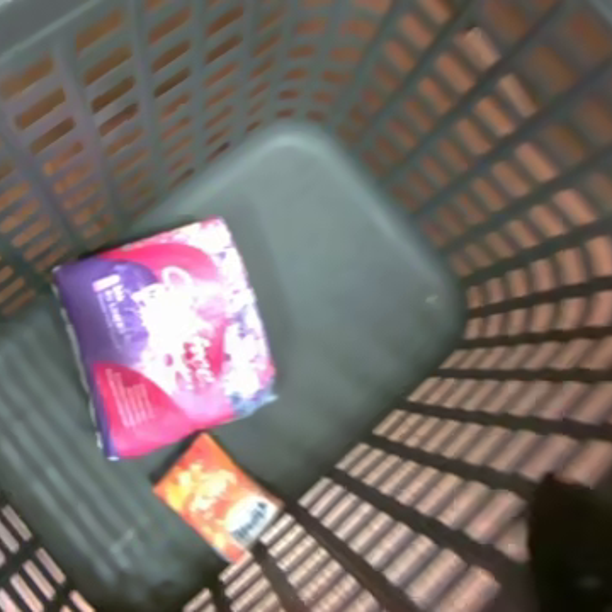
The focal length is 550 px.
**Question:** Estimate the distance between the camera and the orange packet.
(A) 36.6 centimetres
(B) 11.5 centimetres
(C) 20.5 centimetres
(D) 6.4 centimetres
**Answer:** (A) 36.6 centimetres

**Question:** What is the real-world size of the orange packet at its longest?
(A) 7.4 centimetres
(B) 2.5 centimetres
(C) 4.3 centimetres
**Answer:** (A) 7.4 centimetres

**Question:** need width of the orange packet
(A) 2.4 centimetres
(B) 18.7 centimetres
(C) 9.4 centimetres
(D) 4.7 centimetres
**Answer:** (D) 4.7 centimetres

